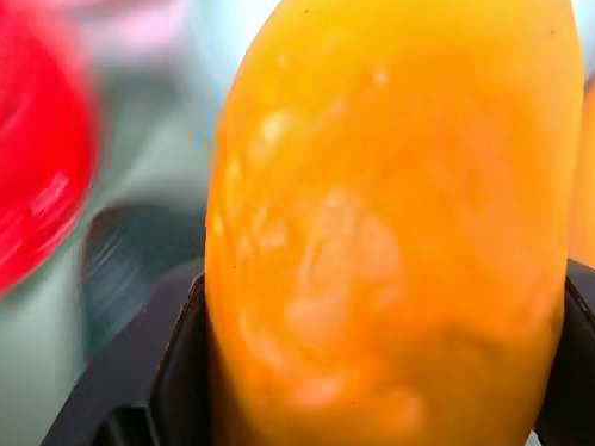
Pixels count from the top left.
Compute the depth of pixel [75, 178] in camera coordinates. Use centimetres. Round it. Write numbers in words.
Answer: twenty-two centimetres
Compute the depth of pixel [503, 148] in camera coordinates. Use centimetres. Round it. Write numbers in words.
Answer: six centimetres
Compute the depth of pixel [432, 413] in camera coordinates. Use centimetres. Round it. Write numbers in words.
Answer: six centimetres
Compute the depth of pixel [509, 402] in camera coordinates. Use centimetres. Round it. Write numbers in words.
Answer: six centimetres
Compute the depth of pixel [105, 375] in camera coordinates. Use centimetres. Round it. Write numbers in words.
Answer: six centimetres
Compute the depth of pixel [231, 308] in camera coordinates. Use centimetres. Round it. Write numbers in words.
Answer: seven centimetres
